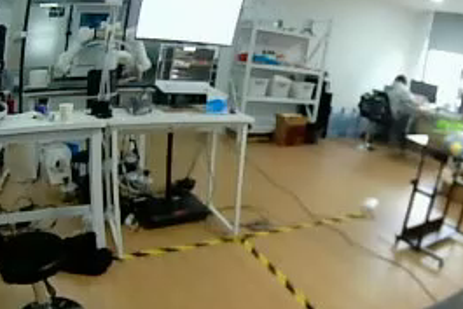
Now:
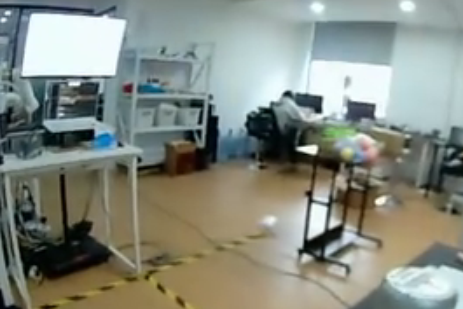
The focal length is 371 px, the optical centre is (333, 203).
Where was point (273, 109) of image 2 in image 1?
[387, 93]
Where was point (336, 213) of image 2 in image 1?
[438, 206]
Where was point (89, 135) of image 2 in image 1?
[201, 99]
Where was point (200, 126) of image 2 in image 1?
[312, 101]
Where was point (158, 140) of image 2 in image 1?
[269, 110]
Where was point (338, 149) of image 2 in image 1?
[447, 142]
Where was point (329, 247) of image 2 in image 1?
[426, 238]
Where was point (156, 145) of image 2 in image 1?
[267, 115]
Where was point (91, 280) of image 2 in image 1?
[187, 235]
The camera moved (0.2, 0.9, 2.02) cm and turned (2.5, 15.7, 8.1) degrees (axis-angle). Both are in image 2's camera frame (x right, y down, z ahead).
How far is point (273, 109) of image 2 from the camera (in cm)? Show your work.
Match in image 1: (387, 93)
Lens distortion: too large to triangulate
Depth ≈ 542.7 cm
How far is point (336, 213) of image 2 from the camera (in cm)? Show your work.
Match in image 1: (438, 206)
Lens distortion: small
Corrected for the turn = (438, 206) rotated by (-2.5, -15.7, -8.1) degrees = (335, 215)
Shift in y = 215 − 213 = 2 px, too small to triangulate
Depth ≈ 335.9 cm
